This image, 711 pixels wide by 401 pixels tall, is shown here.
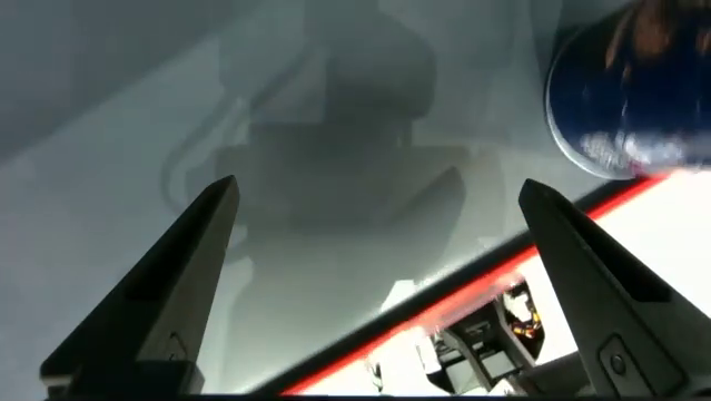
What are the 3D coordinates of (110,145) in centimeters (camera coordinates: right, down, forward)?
(-9.9, -2.2, 14.5)

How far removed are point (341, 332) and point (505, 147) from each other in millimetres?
102

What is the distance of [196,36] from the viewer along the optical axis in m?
0.142

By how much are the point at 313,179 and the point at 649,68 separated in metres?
0.112

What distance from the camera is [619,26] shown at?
0.114 m

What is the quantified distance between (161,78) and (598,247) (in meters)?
0.160

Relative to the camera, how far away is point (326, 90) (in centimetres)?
14.4

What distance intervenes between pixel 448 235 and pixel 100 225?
14.3cm

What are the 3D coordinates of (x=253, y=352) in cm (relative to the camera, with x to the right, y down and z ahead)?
(-4.3, 6.4, 15.2)

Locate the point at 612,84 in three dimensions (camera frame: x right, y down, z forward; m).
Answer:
(0.079, -0.036, 0.112)

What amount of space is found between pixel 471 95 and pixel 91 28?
151 millimetres

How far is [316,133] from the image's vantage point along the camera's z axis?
0.146 metres

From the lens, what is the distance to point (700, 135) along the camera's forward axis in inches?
3.66

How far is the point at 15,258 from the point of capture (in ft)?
0.487

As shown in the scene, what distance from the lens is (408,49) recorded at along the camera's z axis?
0.144 meters

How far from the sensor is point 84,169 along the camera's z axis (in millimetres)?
146

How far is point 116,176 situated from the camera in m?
0.146
